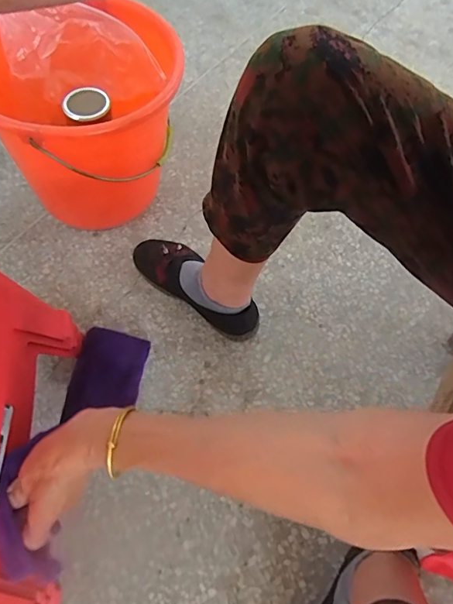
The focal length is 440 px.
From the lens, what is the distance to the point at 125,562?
596 mm

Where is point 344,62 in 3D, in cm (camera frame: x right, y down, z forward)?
(9.1, -18.7, 33.5)

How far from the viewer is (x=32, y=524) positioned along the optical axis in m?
0.378

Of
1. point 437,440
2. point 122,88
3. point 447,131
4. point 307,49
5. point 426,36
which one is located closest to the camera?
point 437,440

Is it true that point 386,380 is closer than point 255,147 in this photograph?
No

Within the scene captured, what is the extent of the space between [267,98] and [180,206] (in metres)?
0.471

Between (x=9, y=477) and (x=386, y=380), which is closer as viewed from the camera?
(x=9, y=477)

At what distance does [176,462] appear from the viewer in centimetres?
32.9

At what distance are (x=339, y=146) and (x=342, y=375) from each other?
441 mm

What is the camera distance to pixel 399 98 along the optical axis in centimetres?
35.1

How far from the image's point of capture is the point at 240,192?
42.9cm

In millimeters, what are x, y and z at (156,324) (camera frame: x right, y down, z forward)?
(-117, 33, 716)

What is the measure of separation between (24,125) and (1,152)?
1.290 feet

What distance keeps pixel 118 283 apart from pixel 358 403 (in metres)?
0.422

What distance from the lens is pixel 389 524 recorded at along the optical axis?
0.847 feet

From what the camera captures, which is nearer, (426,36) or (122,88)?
(122,88)

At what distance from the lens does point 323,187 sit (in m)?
0.399

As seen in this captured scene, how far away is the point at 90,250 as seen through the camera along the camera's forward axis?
0.752 metres

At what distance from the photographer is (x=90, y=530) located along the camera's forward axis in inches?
23.57

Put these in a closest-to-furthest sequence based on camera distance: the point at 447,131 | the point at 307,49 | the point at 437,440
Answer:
the point at 437,440, the point at 307,49, the point at 447,131

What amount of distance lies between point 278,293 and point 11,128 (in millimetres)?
481

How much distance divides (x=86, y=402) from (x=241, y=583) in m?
0.306

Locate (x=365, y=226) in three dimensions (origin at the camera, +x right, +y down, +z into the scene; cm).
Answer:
(13.0, -7.3, 42.6)
